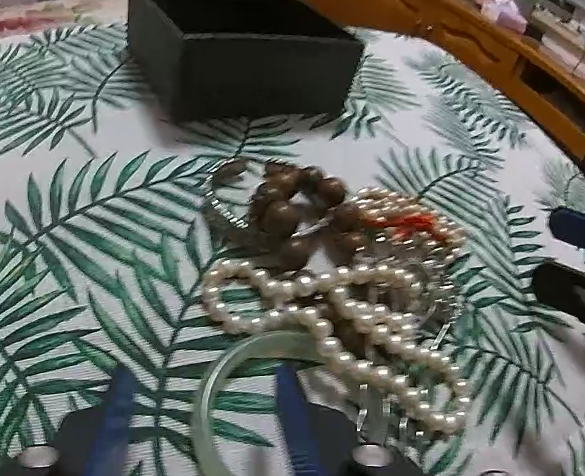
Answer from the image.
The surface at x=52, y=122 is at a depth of two hundred seventeen millimetres.
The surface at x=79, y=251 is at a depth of one hundred sixty-four millimetres.
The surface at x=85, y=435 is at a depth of seventy-five millimetres.
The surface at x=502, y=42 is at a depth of one thousand one hundred ninety-one millimetres.
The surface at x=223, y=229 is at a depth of one hundred ninety-two millimetres.
